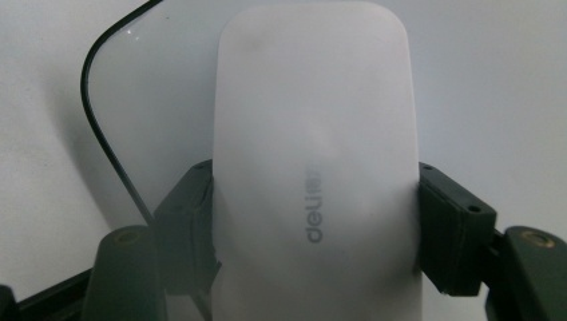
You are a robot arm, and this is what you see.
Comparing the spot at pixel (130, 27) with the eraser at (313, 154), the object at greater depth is the spot at pixel (130, 27).
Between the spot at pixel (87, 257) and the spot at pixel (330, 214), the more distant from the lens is the spot at pixel (87, 257).
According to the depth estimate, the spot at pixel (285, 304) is 76 millimeters from the camera.
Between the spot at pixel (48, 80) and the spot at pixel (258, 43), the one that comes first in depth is the spot at pixel (258, 43).
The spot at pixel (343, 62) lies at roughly 84 millimeters from the camera.
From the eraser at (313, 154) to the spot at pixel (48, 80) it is 141 millimeters.
